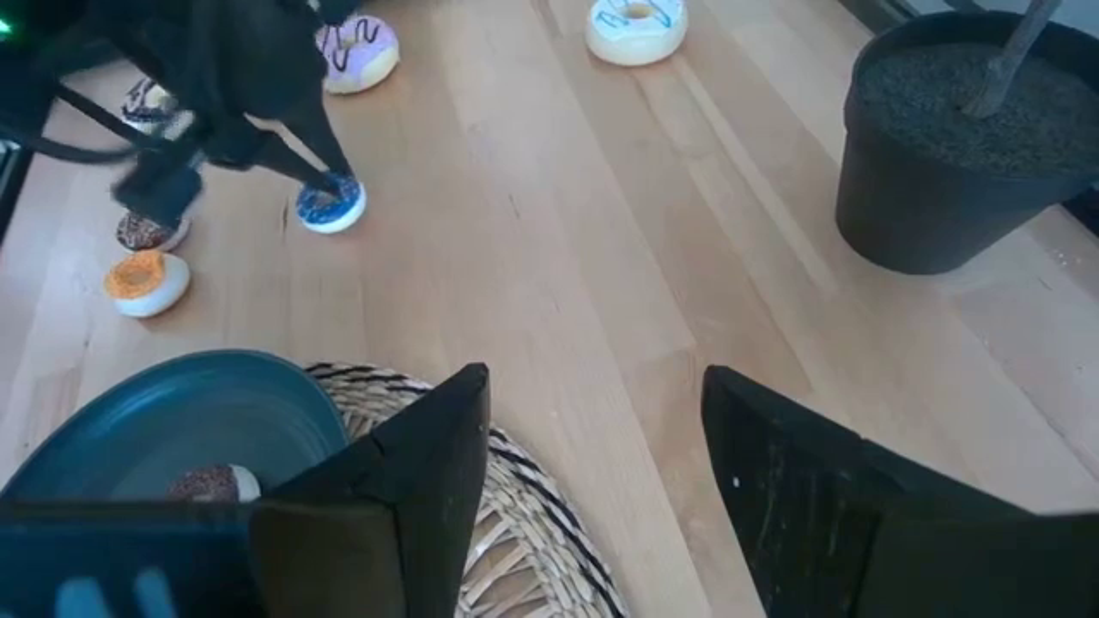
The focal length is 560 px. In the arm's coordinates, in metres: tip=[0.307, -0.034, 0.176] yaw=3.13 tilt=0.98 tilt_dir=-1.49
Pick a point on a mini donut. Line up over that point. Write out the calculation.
Mini donut: at (215, 486)
Where the gripper would land: (626, 576)
Error right in the image ≈ -0.199 m
Error up in the image ≈ 0.039 m
Image right, in the arm's axes = (cos(yaw), sin(yaw)) = (cos(3.13), sin(3.13)) = (-1.000, 0.012)
Image up, in the arm's axes = (-sin(yaw), cos(yaw)) = (-0.012, -1.000)
Move = error right × image right + error up × image up = -0.199 × (-1.000, 0.012) + 0.039 × (-0.012, -1.000) = (0.199, -0.041) m
New position = tip + move = (0.307, -0.034) + (0.199, -0.041) = (0.506, -0.075) m
Distance to move = √(0.199² + (-0.041)²) = 0.203 m
Lined up already (within 0.02 m)? 0.203 ≥ 0.02, so no
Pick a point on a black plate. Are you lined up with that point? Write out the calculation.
Black plate: at (157, 421)
Where the gripper would land: (626, 576)
Error right in the image ≈ -0.257 m
Error up in the image ≈ 0.080 m
Image right, in the arm's axes = (cos(yaw), sin(yaw)) = (cos(3.13), sin(3.13)) = (-1.000, 0.012)
Image up, in the arm's axes = (-sin(yaw), cos(yaw)) = (-0.012, -1.000)
Move = error right × image right + error up × image up = -0.257 × (-1.000, 0.012) + 0.080 × (-0.012, -1.000) = (0.256, -0.083) m
New position = tip + move = (0.307, -0.034) + (0.256, -0.083) = (0.563, -0.117) m
Distance to move = √(0.256² + (-0.083)²) = 0.269 m
Lined up (within 0.02 m)? 0.269 ≥ 0.02, so no
